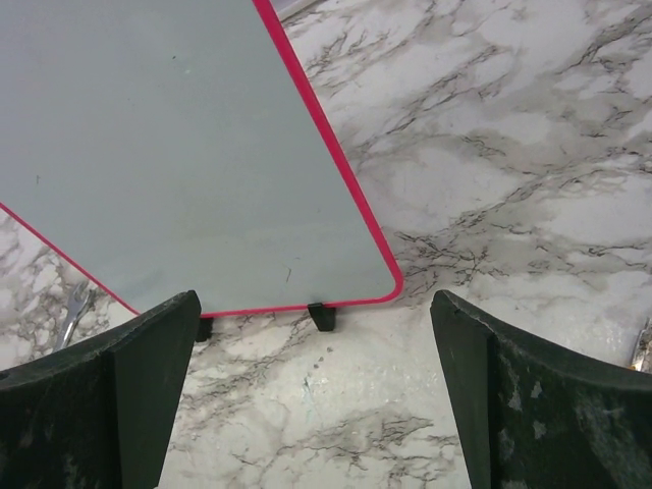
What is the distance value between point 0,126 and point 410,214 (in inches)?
12.07

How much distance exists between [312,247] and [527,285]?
16.0 cm

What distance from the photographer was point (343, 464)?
12.17 inches

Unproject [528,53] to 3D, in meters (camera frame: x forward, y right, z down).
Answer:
(0.349, 0.176, -0.172)

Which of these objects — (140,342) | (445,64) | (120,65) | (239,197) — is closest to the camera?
(140,342)

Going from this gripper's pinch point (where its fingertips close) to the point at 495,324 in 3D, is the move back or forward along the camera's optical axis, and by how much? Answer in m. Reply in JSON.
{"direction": "back", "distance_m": 0.037}

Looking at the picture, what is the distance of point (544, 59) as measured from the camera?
34.0 centimetres

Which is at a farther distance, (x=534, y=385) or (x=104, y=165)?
(x=104, y=165)

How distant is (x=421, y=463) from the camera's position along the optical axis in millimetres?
284

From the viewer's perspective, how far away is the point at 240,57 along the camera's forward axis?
193 mm

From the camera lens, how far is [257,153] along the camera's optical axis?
0.233m

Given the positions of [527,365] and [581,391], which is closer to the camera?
[581,391]

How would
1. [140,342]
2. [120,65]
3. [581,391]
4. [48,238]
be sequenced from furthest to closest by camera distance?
[48,238] → [120,65] → [140,342] → [581,391]

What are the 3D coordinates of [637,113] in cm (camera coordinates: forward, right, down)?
(29.3, 22.9, -9.9)

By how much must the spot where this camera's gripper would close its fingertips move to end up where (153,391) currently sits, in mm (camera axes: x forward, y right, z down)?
(-37, -44, 21)

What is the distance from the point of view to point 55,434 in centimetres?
7.3

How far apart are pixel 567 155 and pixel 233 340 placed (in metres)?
0.337

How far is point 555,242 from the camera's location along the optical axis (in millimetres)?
291

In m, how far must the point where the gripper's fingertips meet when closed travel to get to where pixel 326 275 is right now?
0.157

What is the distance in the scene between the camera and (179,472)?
1.231 feet

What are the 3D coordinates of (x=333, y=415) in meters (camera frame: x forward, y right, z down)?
(0.326, 0.004, 0.137)

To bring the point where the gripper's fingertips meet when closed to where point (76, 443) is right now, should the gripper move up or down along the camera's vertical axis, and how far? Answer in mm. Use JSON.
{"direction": "down", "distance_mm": 20}

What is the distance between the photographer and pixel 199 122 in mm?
226

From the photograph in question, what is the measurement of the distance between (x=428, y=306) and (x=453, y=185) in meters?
0.106

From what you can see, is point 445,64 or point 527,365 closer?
point 527,365

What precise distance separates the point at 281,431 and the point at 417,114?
0.315m

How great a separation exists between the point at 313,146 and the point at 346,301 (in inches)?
5.73
